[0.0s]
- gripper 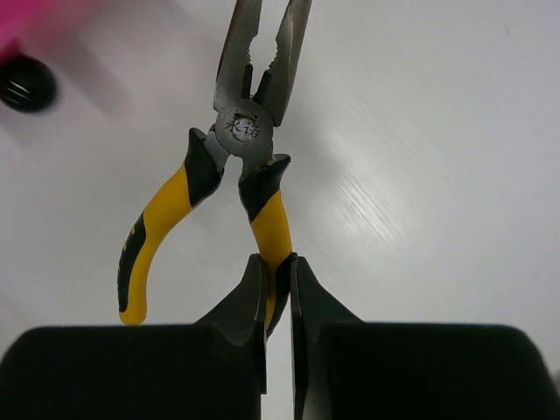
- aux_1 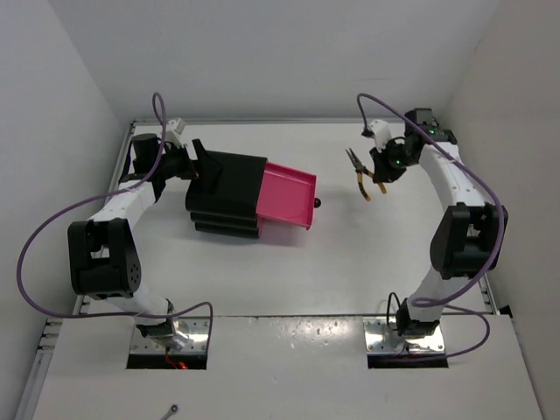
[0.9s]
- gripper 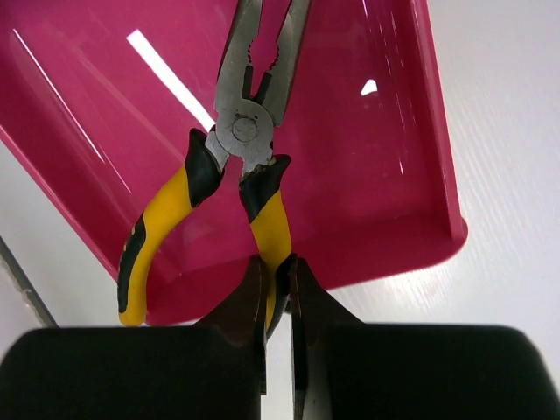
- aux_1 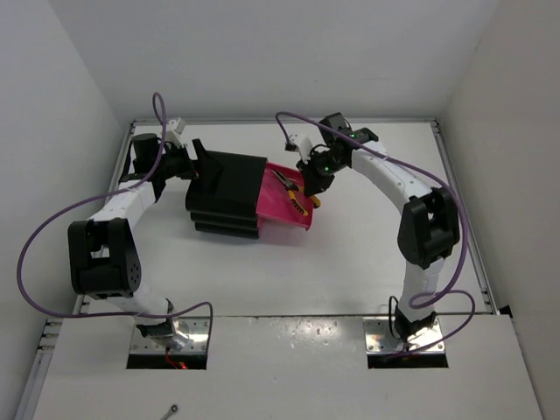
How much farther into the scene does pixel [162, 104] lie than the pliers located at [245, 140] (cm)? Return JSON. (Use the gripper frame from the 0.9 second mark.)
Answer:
{"result_cm": 12.6}
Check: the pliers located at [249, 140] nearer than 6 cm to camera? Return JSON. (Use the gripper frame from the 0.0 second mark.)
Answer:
{"result": false}
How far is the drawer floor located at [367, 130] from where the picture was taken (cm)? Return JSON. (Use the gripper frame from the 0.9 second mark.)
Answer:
{"result_cm": 23.8}
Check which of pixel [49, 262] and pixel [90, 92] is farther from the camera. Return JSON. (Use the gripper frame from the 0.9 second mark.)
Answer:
{"result": "pixel [49, 262]"}
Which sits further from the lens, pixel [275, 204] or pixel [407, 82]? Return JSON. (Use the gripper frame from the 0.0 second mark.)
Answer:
{"result": "pixel [407, 82]"}
